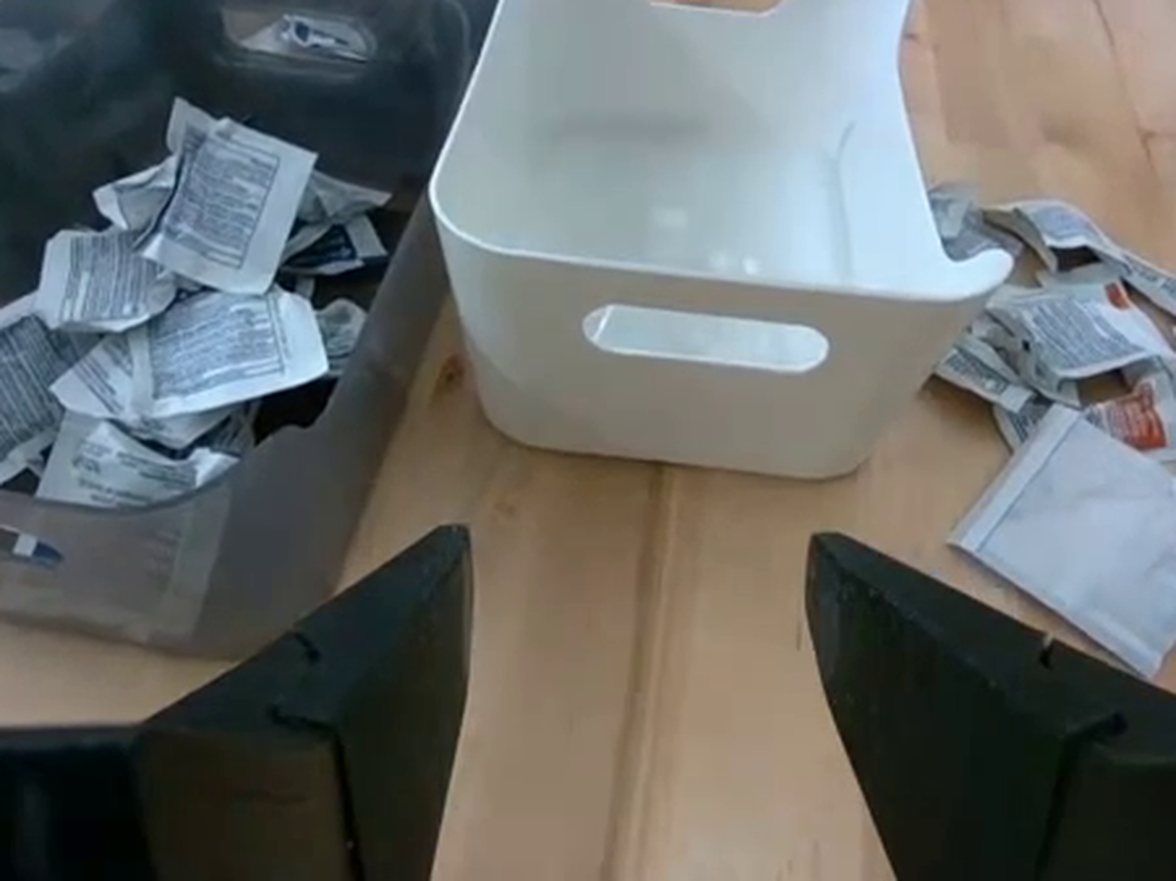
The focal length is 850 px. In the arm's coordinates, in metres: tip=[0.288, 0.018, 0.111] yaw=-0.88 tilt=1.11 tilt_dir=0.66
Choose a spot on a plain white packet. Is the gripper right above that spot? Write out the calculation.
Plain white packet: pixel (1083, 529)
Going straight down, the gripper lands at: (585, 865)
Error right in the picture ≈ 0.151 m
Error up in the picture ≈ 0.090 m
Picture right, in the arm's axes = (cos(yaw), sin(yaw)) = (cos(-0.88), sin(-0.88)) = (0.637, -0.771)
Picture up, in the arm's axes = (-sin(yaw), cos(yaw)) = (0.771, 0.637)
Move = error right × picture right + error up × picture up = 0.151 × (0.637, -0.771) + 0.090 × (0.771, 0.637) = (0.166, -0.059) m
New position = tip + move = (0.288, 0.018) + (0.166, -0.059) = (0.454, -0.041) m
Length of the move = √(0.166² + (-0.059)²) = 0.176 m
Lined up (within 0.02 m)? 0.176 ≥ 0.02, so no
